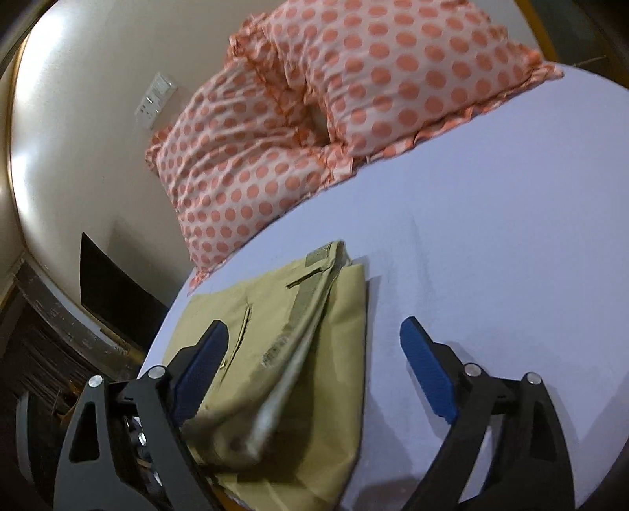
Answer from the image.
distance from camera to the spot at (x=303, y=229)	35.8 cm
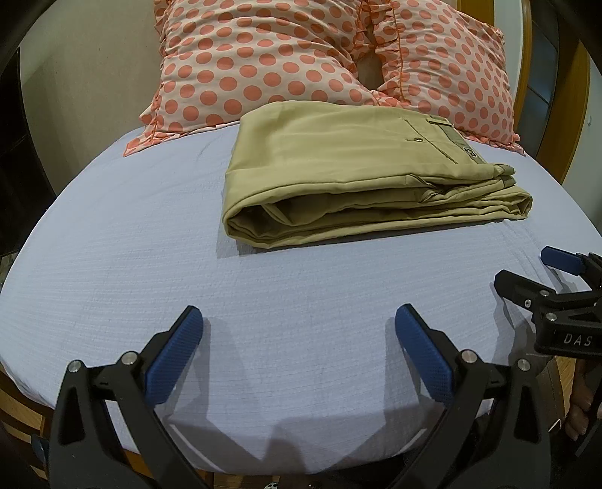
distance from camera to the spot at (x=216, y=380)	9.1 cm
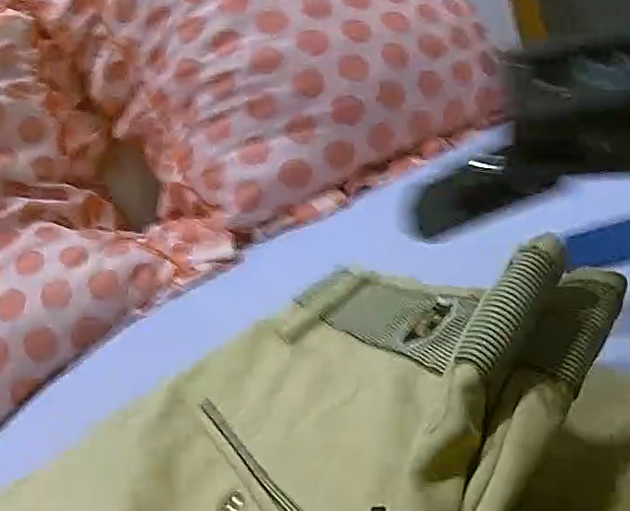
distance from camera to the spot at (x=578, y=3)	140.4 cm
